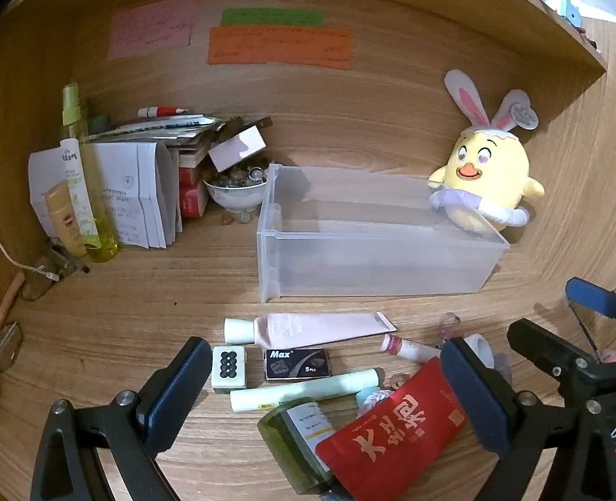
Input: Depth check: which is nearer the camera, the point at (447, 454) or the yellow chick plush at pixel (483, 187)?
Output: point at (447, 454)
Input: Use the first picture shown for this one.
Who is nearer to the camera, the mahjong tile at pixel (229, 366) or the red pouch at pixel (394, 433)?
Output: red pouch
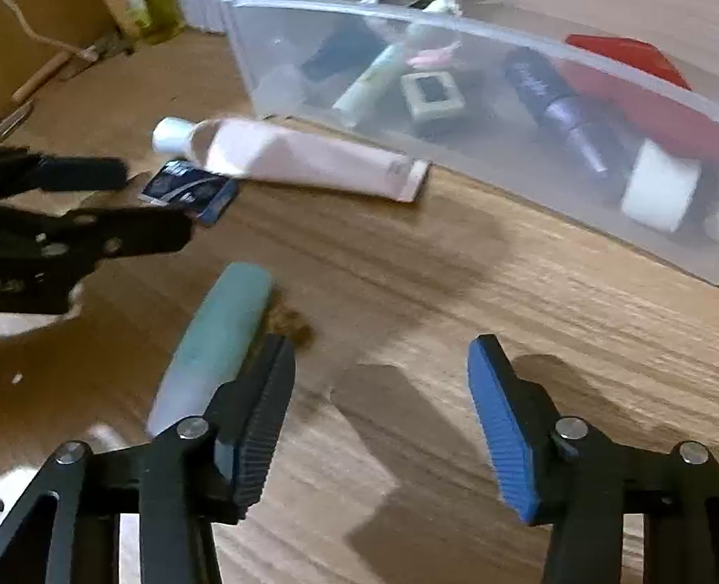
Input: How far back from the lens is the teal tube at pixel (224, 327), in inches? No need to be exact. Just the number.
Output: 6
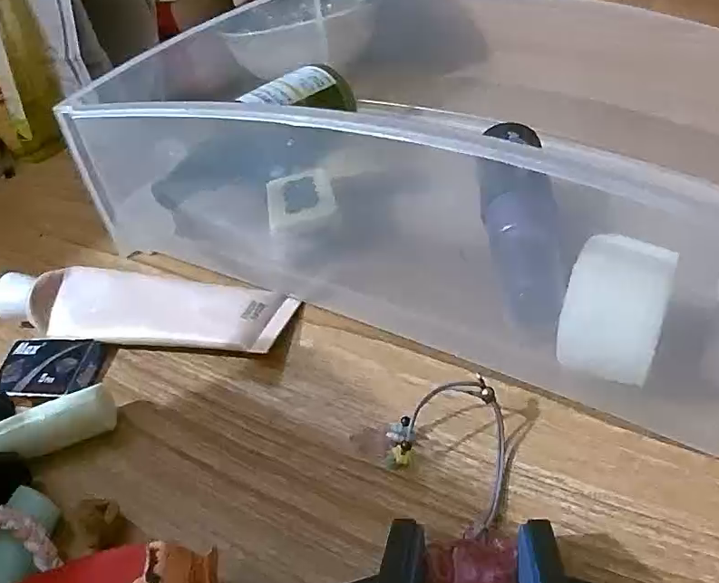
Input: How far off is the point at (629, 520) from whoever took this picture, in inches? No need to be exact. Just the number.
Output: 5
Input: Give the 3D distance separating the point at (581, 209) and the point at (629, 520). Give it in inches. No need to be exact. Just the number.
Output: 3
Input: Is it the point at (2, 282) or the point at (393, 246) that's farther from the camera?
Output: point at (2, 282)
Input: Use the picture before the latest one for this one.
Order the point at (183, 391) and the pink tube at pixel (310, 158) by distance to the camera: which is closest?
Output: point at (183, 391)
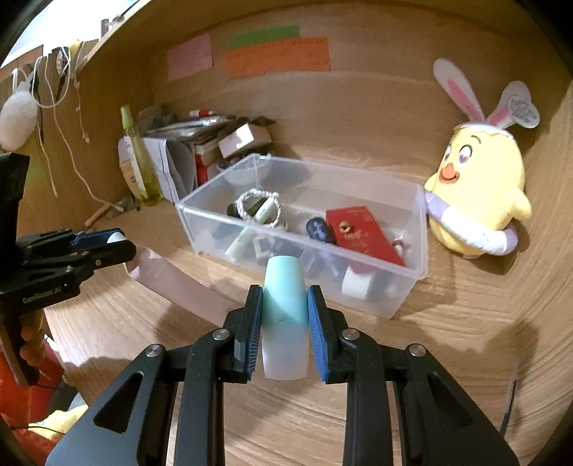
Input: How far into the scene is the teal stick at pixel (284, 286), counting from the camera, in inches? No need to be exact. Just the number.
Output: 5
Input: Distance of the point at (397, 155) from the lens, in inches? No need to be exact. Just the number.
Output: 13
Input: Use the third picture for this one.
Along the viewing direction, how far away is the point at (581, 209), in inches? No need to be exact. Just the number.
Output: 4
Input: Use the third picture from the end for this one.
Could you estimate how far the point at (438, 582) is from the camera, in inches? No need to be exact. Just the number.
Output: 4
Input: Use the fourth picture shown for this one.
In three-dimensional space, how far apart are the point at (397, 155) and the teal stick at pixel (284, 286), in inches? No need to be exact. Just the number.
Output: 13
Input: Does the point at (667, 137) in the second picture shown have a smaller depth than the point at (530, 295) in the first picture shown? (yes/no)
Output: yes
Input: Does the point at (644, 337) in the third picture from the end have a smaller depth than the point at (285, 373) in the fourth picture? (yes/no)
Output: no
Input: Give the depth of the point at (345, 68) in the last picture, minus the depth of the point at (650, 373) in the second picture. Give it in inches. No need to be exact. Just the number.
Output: 6
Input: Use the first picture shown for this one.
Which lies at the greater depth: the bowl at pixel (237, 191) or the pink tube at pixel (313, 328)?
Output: bowl
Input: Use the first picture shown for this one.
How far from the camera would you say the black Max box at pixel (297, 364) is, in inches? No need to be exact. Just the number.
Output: 8
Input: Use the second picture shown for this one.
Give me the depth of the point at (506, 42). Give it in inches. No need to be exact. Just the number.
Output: 4
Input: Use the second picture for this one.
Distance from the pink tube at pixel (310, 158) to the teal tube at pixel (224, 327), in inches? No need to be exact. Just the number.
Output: 4
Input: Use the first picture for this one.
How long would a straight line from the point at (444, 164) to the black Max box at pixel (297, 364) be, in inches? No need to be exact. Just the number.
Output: 18
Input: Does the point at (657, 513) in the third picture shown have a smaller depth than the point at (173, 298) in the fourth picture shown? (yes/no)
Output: yes
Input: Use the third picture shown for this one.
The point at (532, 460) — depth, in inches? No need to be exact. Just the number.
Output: 5
